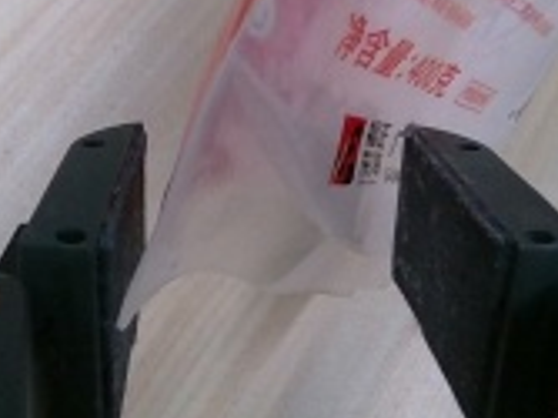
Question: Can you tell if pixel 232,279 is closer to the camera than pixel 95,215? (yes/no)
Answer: No.

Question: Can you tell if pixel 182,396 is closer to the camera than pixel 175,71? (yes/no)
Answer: Yes.

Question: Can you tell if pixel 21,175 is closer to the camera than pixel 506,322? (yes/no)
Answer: No.

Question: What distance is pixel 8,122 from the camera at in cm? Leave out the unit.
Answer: 17.1

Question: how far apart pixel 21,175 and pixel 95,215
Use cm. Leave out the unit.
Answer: 9.2

